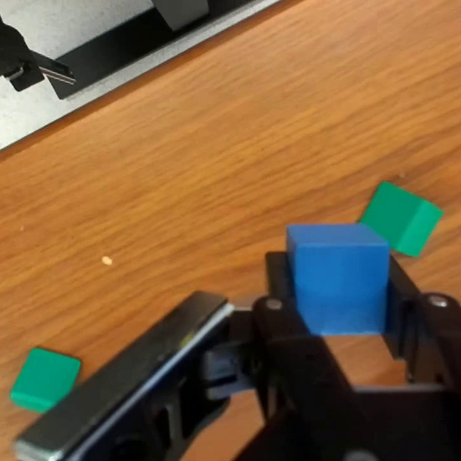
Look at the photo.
Prompt: Looking at the blue block seen at x=338, y=251, how wide is it? No need to be exact. Answer in a sentence.
Response: From the image, the width of the blue block seen at x=338, y=251 is estimated at 29 mm.

Prompt: Where along the depth axis is the blue block seen at x=338, y=251, counting from the camera? No need to be exact. Answer in a sentence.
Response: Measured from the camera, the blue block seen at x=338, y=251 is 144 mm away.

